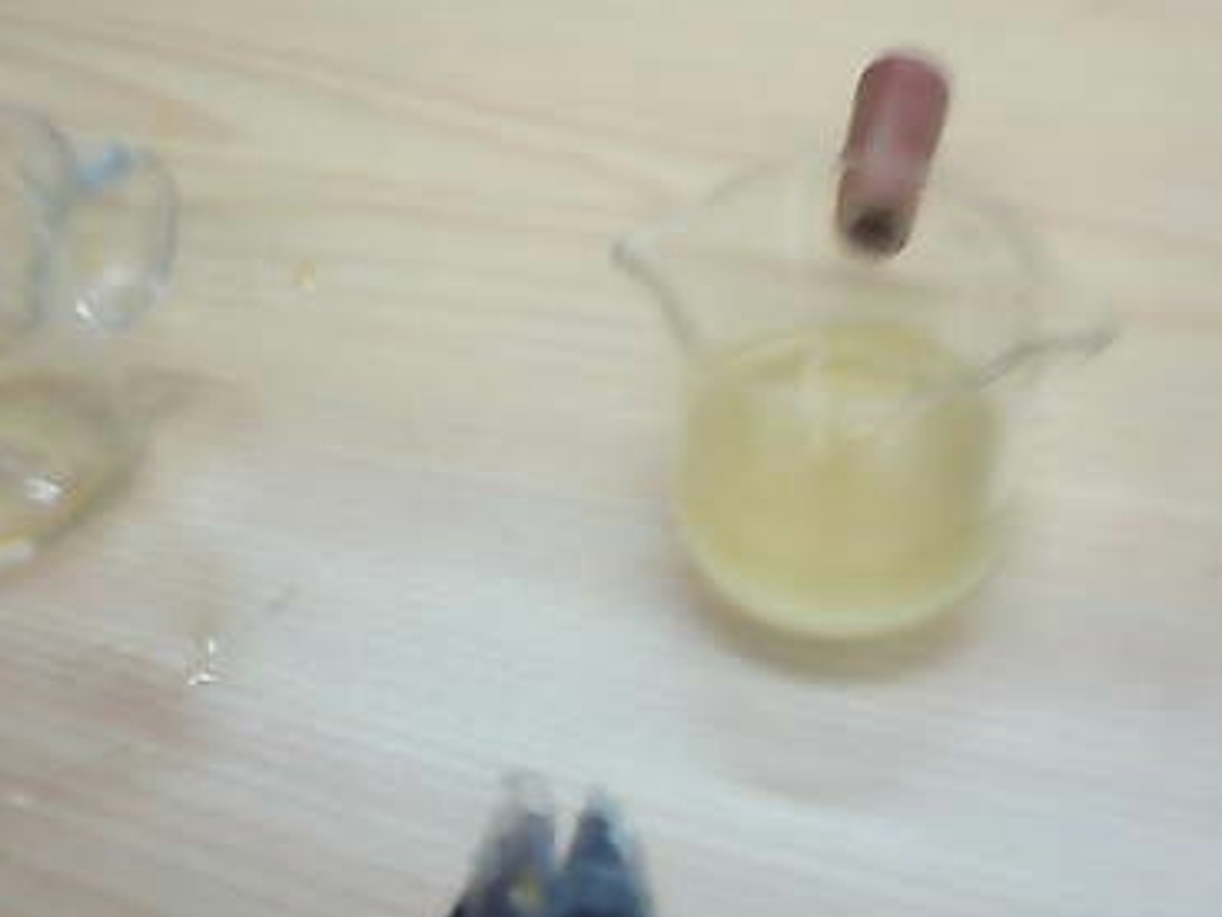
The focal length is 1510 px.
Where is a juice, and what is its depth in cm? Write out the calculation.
Position in the image: (831, 493)
Edges: (679, 478), (987, 478)
Apparent span = 987 - 679 = 308 px
Physical span ≈ 5.6 cm
Distance = focal length × physical span / apparent span = 1510 × 5.6 / 308 = 27.5 cm
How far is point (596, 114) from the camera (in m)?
0.36
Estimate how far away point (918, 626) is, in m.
0.25
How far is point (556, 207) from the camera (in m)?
0.33
